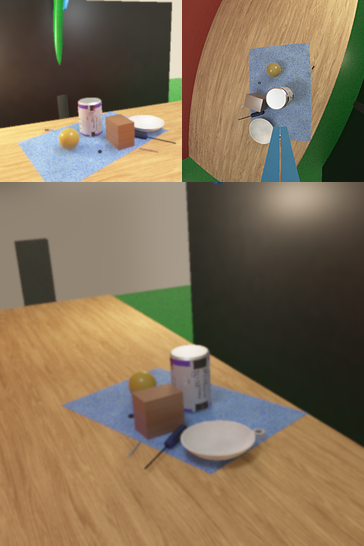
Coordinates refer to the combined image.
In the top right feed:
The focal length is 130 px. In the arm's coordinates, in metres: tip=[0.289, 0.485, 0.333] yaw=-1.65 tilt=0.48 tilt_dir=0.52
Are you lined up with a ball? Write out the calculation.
Ball: at (273, 70)
Where the gripper would land: (309, 94)
Offset right in the image ~ -0.126 m
Offset up in the image ~ 0.090 m
Image right, in the arm's axes = (cos(yaw), sin(yaw)) = (cos(-1.65), sin(-1.65)) = (-0.079, -0.997)
Image up, in the arm's axes = (-sin(yaw), cos(yaw)) = (0.997, -0.079)
Move = offset right * image right + offset up * image up = -0.126 * (-0.079, -0.997) + 0.090 * (0.997, -0.079) = (0.100, 0.119) m
Goal = tip + move = (0.289, 0.485) + (0.100, 0.119) = (0.389, 0.604) m
Distance to move = sqrt(0.100**2 + 0.119**2) = 0.155 m
Lined up (within 0.02 m)? 0.155 >= 0.02, so no
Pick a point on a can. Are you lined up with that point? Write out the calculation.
Can: at (279, 97)
Where the gripper would land: (309, 94)
Offset right in the image ~ -0.088 m
Offset up in the image ~ -0.004 m
Image right, in the arm's axes = (cos(yaw), sin(yaw)) = (cos(-1.65), sin(-1.65)) = (-0.079, -0.997)
Image up, in the arm's axes = (-sin(yaw), cos(yaw)) = (0.997, -0.079)
Move = offset right * image right + offset up * image up = -0.088 * (-0.079, -0.997) + (-0.004) * (0.997, -0.079) = (0.003, 0.088) m
Goal = tip + move = (0.289, 0.485) + (0.003, 0.088) = (0.292, 0.573) m
Distance to move = sqrt(0.003**2 + 0.088**2) = 0.088 m
Lined up (within 0.02 m)? 0.088 >= 0.02, so no
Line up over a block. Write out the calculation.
Block: at (255, 102)
Where the gripper would land: (309, 94)
Offset right in the image ~ -0.190 m
Offset up in the image ~ -0.028 m
Image right, in the arm's axes = (cos(yaw), sin(yaw)) = (cos(-1.65), sin(-1.65)) = (-0.079, -0.997)
Image up, in the arm's axes = (-sin(yaw), cos(yaw)) = (0.997, -0.079)
Move = offset right * image right + offset up * image up = -0.190 * (-0.079, -0.997) + (-0.028) * (0.997, -0.079) = (-0.013, 0.192) m
Goal = tip + move = (0.289, 0.485) + (-0.013, 0.192) = (0.276, 0.677) m
Distance to move = sqrt((-0.013)**2 + 0.192**2) = 0.192 m
Lined up before the move (within 0.02 m)? 0.192 >= 0.02, so no
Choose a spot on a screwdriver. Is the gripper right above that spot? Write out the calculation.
Screwdriver: at (255, 114)
Where the gripper would land: (309, 94)
Offset right in the image ~ -0.223 m
Offset up in the image ~ -0.090 m
Image right, in the arm's axes = (cos(yaw), sin(yaw)) = (cos(-1.65), sin(-1.65)) = (-0.079, -0.997)
Image up, in the arm's axes = (-sin(yaw), cos(yaw)) = (0.997, -0.079)
Move = offset right * image right + offset up * image up = -0.223 * (-0.079, -0.997) + (-0.090) * (0.997, -0.079) = (-0.072, 0.229) m
Goal = tip + move = (0.289, 0.485) + (-0.072, 0.229) = (0.217, 0.714) m
Distance to move = sqrt((-0.072)**2 + 0.229**2) = 0.240 m
Lined up (within 0.02 m)? 0.240 >= 0.02, so no
